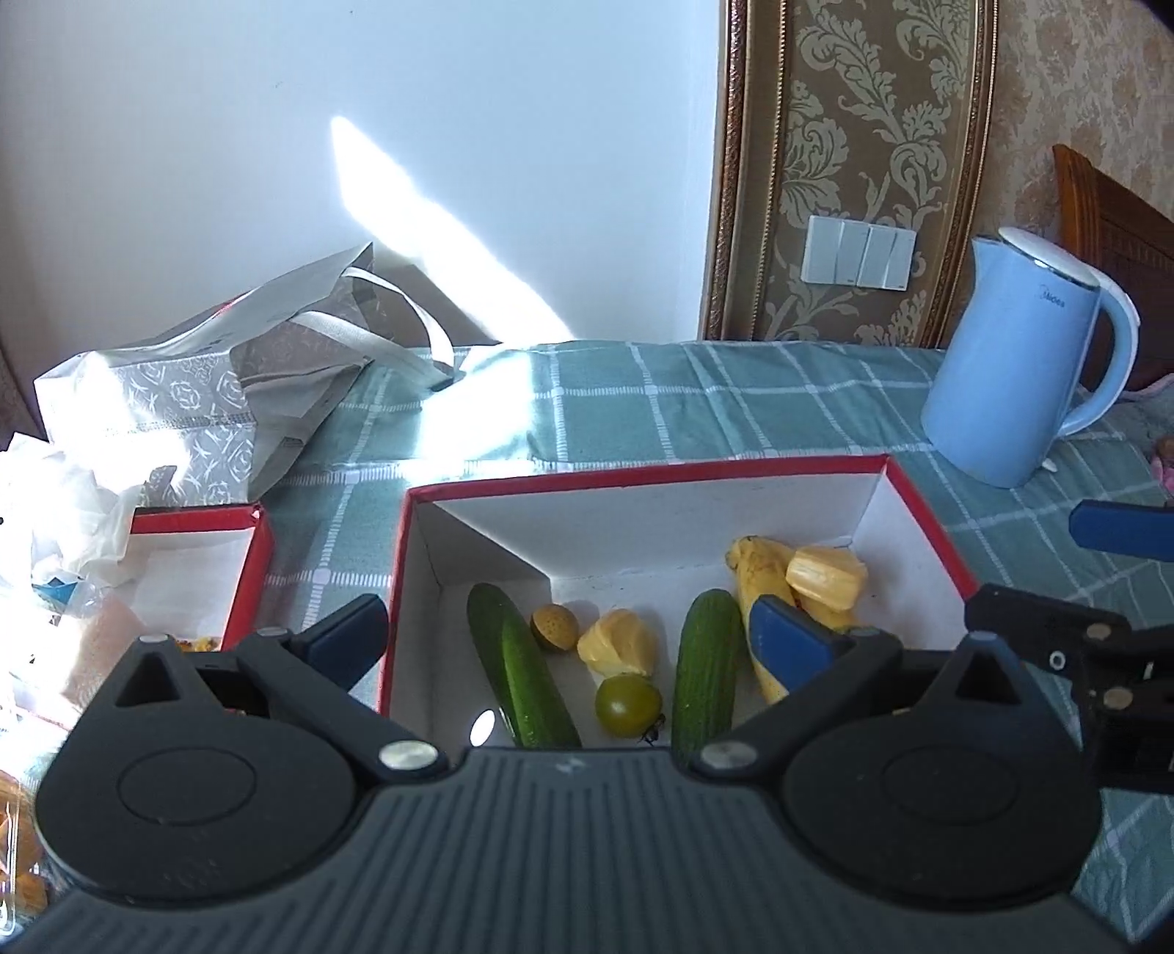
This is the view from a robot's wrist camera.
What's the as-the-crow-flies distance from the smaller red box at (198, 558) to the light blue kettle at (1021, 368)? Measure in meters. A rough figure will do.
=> About 0.72 meters
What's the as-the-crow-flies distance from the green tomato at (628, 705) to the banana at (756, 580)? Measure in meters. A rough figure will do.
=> About 0.11 meters
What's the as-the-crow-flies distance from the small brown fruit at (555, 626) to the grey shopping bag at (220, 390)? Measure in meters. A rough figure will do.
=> About 0.30 meters
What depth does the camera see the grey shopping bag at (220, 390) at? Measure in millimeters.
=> About 354 millimeters
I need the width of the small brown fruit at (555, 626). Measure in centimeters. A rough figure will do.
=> About 3 centimeters
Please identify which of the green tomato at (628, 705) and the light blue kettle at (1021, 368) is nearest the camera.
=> The green tomato
